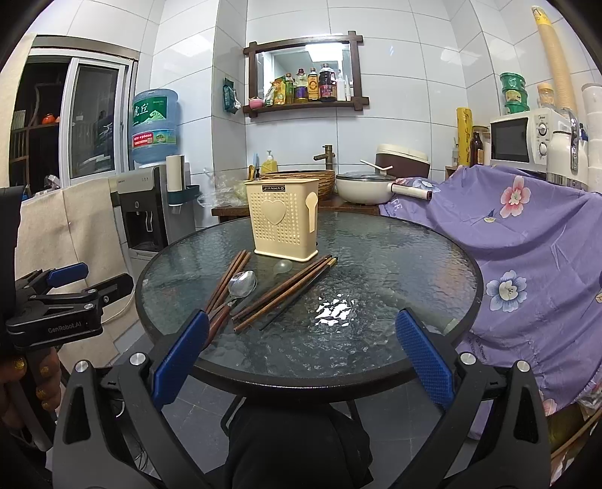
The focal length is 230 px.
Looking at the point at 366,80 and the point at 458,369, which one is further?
the point at 366,80

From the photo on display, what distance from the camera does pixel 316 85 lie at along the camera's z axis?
44.19 inches

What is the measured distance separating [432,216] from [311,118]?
0.937 m

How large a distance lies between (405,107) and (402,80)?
0.622ft

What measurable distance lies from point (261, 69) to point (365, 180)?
109.2cm

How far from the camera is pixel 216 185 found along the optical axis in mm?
1110

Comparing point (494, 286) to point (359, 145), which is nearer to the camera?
point (494, 286)

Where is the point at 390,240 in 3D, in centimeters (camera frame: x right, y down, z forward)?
(22.6, -0.7, 55.5)

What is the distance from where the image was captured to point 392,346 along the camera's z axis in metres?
0.227

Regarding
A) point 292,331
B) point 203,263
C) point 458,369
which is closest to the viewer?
point 458,369

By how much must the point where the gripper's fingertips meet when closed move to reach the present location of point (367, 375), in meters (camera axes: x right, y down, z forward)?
(0.063, 0.091, 0.062)

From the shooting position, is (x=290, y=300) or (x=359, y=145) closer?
(x=290, y=300)

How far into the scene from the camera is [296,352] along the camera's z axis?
9.17 inches

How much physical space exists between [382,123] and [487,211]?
835 mm

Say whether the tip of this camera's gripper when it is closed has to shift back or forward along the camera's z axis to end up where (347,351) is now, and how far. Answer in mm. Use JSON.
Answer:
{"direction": "forward", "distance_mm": 99}

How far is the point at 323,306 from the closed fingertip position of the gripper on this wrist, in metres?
0.195

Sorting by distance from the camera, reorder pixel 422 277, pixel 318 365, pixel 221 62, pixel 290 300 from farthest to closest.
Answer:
1. pixel 221 62
2. pixel 422 277
3. pixel 290 300
4. pixel 318 365

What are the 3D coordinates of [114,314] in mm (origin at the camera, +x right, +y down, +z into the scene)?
(-1014, 390, 917)

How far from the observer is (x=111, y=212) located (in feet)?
3.003

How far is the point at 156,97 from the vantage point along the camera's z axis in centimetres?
79.2

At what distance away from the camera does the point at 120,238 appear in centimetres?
99.3

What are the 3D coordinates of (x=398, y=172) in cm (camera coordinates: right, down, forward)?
(49.0, -35.6, 105.2)

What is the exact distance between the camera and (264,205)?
454mm

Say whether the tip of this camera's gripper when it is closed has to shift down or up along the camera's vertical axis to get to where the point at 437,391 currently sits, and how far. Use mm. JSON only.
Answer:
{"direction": "down", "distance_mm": 18}

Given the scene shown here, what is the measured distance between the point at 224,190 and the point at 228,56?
0.863 meters

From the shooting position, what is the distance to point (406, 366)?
0.191 m

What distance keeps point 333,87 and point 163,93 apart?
3.013ft
